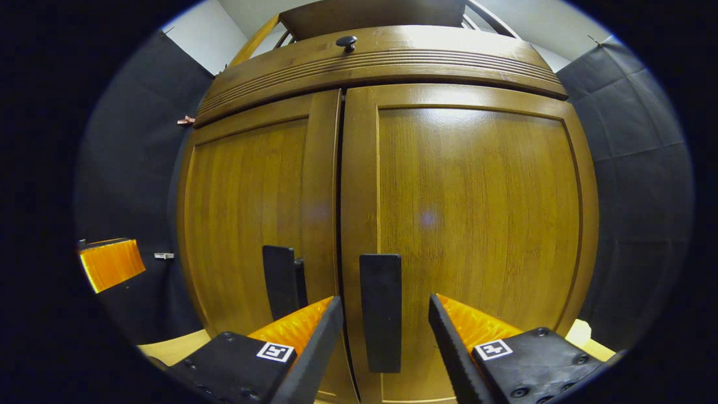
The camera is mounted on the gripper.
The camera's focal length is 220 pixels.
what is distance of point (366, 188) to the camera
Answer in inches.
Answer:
7 in
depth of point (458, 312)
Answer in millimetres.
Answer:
102 mm
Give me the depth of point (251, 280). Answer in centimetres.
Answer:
21 cm
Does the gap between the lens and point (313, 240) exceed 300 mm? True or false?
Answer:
False
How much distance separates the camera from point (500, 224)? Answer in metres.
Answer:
0.15 m
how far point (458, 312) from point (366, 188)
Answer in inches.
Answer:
5 in
